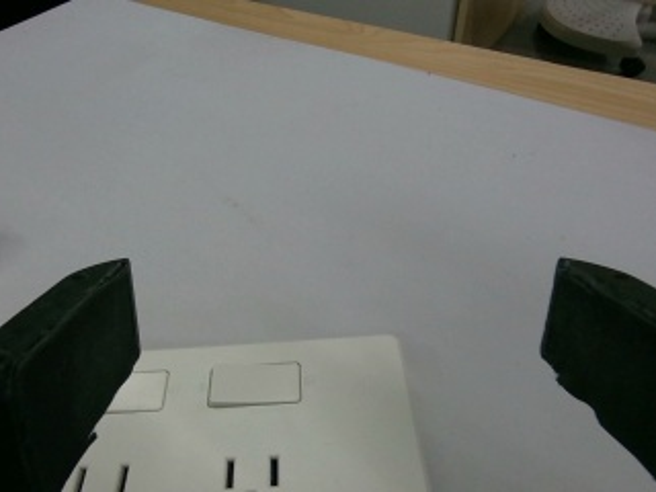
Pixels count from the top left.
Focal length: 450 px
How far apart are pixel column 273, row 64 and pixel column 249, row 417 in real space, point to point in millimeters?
280
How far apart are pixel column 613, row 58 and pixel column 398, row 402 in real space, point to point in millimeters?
1750
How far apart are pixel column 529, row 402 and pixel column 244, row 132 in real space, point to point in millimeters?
213
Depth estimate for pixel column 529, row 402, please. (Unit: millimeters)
160
